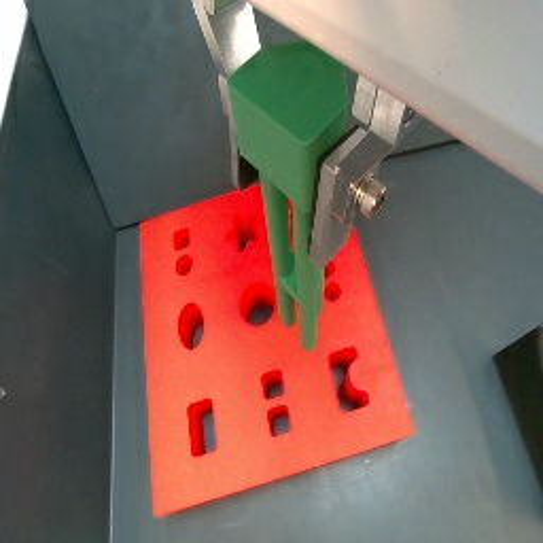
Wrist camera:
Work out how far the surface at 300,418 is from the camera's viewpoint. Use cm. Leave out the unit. 29.4
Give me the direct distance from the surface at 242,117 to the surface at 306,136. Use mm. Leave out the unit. 29
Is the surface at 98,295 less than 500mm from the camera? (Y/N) Y.
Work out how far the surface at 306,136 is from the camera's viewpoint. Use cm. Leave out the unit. 10.9
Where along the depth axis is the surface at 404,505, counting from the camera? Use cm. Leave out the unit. 30.7
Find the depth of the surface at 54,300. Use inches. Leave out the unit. 13.0
